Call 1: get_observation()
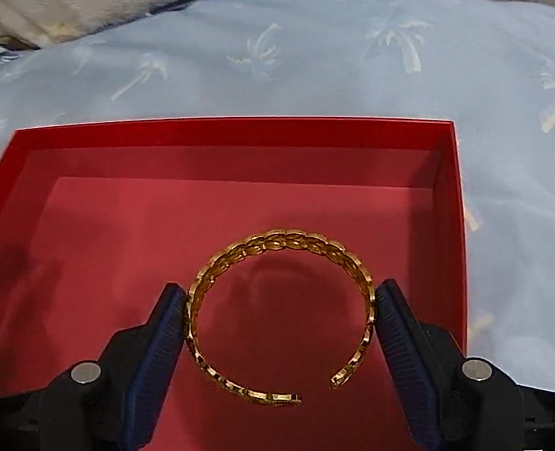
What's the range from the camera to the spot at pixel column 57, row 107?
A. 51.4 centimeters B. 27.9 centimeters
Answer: B
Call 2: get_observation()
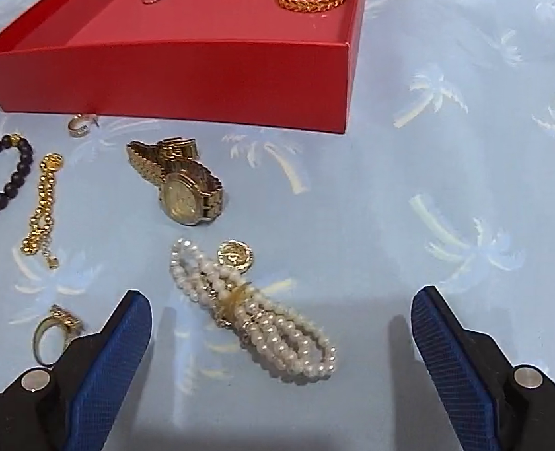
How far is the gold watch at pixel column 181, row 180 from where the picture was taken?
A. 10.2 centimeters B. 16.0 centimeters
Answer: B
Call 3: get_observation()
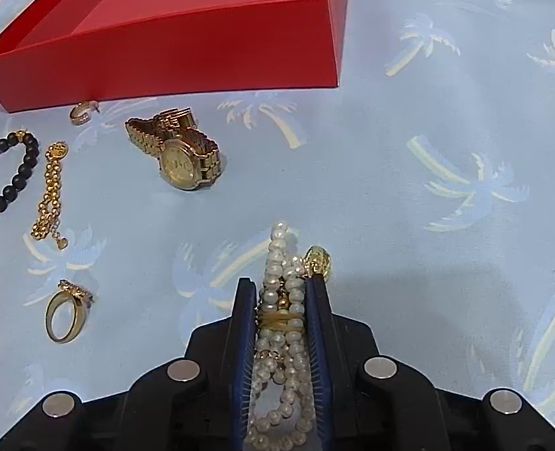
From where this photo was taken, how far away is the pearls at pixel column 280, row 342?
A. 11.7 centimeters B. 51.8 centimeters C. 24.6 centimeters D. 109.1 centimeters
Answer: A
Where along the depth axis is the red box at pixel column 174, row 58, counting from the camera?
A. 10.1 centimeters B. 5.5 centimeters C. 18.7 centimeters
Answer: C
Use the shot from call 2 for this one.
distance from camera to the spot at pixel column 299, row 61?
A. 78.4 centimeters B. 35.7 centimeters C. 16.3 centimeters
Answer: C
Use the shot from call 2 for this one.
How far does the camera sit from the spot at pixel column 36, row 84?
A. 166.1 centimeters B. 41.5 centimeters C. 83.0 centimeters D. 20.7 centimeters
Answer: D
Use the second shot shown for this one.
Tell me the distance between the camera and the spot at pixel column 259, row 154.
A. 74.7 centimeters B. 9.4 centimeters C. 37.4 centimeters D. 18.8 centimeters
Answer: D
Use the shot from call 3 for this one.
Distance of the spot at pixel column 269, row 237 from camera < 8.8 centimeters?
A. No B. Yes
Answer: A
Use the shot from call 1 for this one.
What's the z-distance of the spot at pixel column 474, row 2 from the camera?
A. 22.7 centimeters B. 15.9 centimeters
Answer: A
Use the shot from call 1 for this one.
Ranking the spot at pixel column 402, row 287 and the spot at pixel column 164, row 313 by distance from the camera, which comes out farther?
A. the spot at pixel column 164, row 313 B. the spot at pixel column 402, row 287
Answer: B
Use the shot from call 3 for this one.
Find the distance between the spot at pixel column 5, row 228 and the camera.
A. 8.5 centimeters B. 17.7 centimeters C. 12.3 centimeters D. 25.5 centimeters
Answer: B
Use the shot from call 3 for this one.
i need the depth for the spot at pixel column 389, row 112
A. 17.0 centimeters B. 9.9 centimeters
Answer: A
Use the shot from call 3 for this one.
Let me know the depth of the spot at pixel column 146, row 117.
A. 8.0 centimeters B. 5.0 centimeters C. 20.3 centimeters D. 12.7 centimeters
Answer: C
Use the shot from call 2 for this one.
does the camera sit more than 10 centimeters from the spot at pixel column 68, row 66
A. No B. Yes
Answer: B
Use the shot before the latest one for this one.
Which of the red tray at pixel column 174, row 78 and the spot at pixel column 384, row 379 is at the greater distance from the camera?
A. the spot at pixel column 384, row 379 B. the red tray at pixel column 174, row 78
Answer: B
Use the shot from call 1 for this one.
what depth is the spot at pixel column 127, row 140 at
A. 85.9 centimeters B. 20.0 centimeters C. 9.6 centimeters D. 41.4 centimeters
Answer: B
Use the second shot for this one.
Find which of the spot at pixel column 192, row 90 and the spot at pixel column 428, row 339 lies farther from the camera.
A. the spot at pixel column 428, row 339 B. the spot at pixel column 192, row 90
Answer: B
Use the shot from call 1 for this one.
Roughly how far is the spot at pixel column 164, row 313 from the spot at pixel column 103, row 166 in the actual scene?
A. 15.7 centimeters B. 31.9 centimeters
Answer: A
